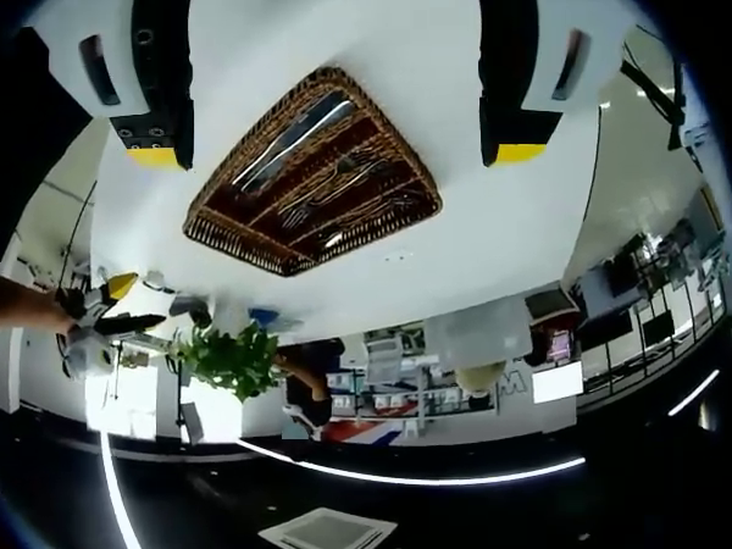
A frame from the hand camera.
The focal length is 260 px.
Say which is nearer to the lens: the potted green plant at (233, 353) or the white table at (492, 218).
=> the white table
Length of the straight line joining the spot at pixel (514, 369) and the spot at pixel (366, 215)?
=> approx. 508.8 cm
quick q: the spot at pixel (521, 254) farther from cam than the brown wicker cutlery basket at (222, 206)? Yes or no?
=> yes
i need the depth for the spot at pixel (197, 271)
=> approx. 57.4 cm
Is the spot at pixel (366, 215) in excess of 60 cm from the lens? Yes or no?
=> no
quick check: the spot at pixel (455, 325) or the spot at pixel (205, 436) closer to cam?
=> the spot at pixel (455, 325)
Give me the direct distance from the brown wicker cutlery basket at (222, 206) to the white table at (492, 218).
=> approx. 49.1 cm
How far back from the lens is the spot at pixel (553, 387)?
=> approx. 205.3 cm
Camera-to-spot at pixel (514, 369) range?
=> approx. 415.5 cm
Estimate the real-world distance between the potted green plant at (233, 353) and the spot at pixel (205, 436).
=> approx. 499.0 cm
